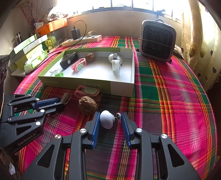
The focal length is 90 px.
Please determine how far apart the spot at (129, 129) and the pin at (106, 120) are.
About 3.5 centimeters apart.
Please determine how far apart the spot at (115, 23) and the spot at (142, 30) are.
About 36.6 centimeters apart.
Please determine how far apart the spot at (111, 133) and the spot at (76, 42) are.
About 48.2 centimeters apart.
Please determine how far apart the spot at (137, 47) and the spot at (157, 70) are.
About 17.8 centimeters apart.
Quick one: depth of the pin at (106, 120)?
I'd estimate 10.2 centimeters.
